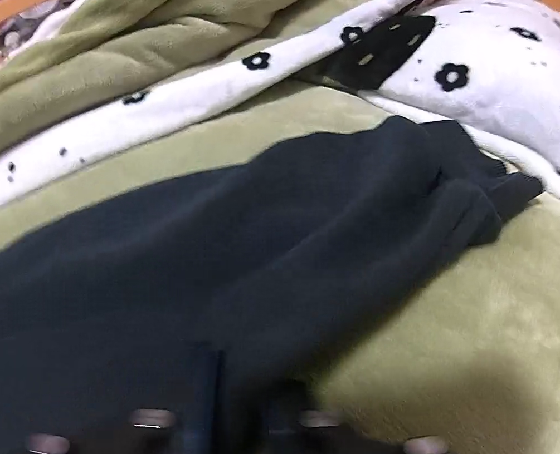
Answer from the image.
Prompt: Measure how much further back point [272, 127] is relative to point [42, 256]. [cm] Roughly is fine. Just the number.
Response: 11

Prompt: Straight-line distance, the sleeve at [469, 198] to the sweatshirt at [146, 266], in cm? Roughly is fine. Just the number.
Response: 15

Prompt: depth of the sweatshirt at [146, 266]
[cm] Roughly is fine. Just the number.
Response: 13

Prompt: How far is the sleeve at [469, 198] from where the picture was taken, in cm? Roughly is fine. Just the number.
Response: 14

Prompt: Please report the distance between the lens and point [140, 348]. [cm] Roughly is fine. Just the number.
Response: 11

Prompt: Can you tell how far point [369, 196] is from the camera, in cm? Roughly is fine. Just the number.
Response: 14

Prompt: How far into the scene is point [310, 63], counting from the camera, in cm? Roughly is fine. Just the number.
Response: 29

